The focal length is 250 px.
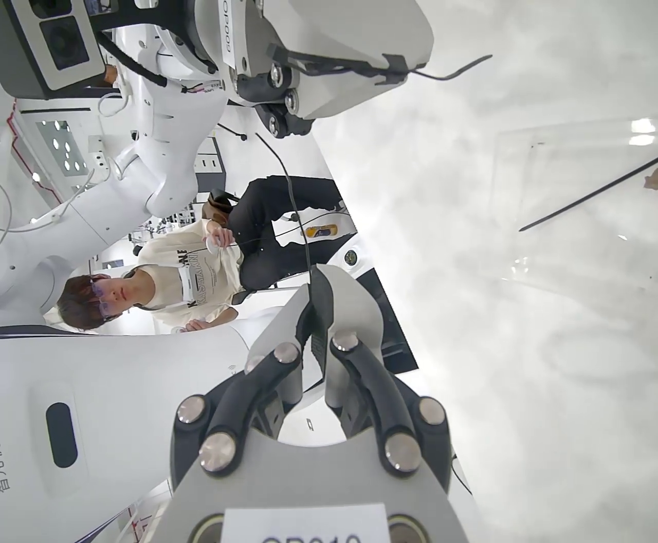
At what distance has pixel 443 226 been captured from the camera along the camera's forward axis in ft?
0.771

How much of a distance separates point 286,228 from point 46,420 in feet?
4.692

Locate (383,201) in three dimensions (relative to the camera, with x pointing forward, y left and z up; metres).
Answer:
(0.300, -0.083, 0.088)

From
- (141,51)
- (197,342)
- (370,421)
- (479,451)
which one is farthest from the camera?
(197,342)

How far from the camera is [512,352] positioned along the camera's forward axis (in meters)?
0.200

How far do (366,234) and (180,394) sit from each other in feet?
1.194

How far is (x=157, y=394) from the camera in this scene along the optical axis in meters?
0.357

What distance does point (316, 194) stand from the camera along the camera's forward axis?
3.714 feet

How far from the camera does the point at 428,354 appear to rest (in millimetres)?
285

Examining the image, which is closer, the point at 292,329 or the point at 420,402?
the point at 420,402

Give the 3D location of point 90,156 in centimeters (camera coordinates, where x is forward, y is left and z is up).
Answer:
(319.1, 308.2, 162.2)

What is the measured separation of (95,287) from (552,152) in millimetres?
1035

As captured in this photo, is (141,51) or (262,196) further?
(262,196)

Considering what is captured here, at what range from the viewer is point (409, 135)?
0.803 ft

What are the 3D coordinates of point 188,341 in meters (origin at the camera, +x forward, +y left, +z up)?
(0.442, 0.228, -0.122)

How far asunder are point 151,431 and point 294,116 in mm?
421

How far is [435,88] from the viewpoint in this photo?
0.209m

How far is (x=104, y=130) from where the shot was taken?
3.153 metres

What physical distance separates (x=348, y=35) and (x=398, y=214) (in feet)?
0.773

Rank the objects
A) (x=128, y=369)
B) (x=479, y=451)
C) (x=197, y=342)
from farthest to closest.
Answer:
1. (x=197, y=342)
2. (x=128, y=369)
3. (x=479, y=451)

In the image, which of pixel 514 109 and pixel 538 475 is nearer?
pixel 514 109

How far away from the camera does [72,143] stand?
3162mm

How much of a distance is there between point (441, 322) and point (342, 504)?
247mm
